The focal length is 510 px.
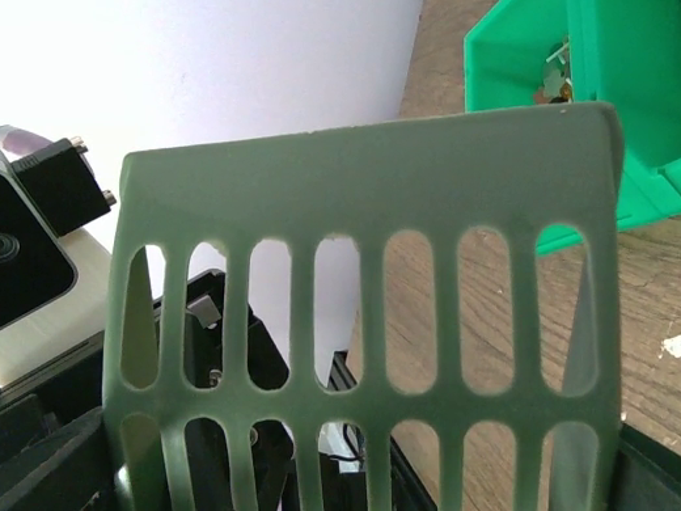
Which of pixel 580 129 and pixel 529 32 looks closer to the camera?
pixel 580 129

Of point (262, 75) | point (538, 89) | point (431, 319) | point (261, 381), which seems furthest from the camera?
point (262, 75)

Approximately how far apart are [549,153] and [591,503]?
51 millimetres

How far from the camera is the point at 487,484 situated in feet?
1.453

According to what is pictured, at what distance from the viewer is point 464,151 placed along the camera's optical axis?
0.079 metres

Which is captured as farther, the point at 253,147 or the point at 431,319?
the point at 431,319

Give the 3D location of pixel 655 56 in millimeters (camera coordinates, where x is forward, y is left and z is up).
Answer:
(286, -179, 113)

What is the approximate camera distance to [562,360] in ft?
1.242

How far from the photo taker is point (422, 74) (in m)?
0.669

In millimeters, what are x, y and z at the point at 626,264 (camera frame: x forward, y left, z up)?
(335, -189, -6)

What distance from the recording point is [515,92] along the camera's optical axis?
40.9 cm

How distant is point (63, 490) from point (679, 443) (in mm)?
326

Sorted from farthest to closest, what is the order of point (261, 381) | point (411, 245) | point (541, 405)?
point (411, 245), point (261, 381), point (541, 405)

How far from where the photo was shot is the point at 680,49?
0.963ft

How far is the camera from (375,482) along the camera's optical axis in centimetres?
7.8

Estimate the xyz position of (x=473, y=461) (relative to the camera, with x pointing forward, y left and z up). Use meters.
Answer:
(0.467, -0.122, -0.189)

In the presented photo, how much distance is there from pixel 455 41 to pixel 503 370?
0.384 meters

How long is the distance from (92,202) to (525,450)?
0.435 feet

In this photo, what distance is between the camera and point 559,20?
1.209 feet

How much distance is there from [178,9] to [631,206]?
617 mm

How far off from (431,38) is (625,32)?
1.335 ft

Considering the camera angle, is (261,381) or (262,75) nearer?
(261,381)

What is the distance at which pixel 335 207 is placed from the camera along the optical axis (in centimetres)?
8.1
